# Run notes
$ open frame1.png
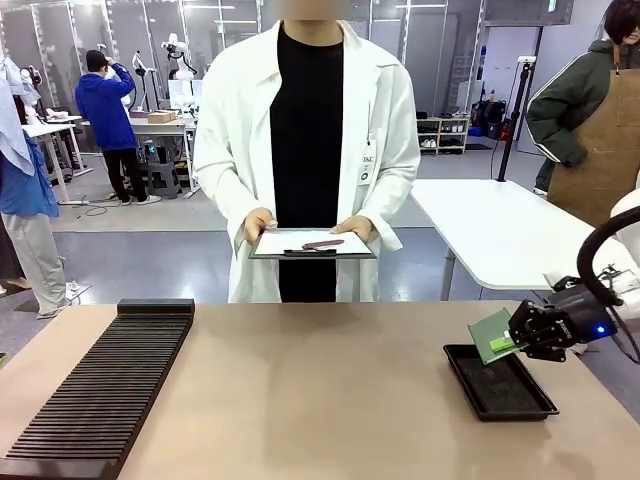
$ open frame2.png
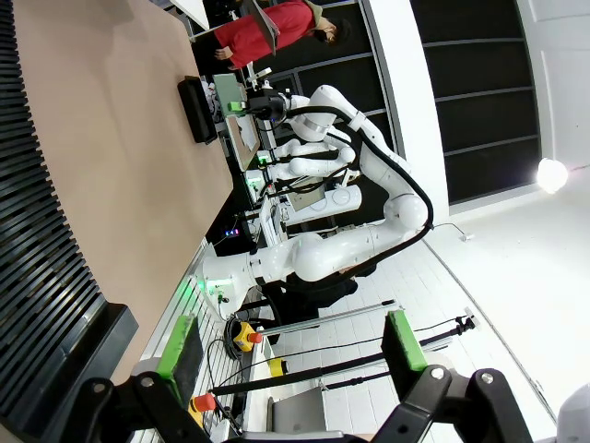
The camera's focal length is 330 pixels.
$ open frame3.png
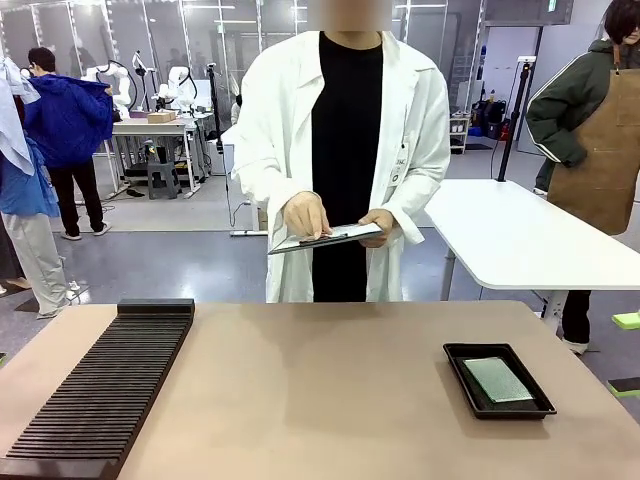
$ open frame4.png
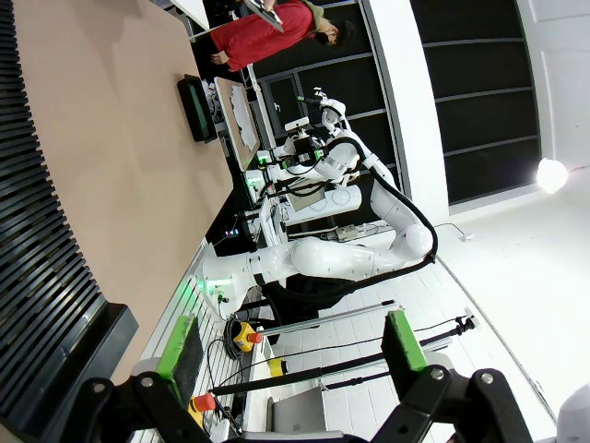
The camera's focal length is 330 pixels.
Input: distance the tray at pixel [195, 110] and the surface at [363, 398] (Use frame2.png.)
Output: 269 centimetres.
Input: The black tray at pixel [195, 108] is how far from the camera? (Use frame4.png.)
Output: 78 centimetres.
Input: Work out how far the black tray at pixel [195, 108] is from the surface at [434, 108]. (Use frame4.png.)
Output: 464 centimetres.
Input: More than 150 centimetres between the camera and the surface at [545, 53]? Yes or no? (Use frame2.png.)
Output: Yes.
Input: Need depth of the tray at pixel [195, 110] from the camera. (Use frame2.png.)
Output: 78 centimetres.
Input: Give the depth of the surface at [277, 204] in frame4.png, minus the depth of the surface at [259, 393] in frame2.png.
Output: 175 centimetres.
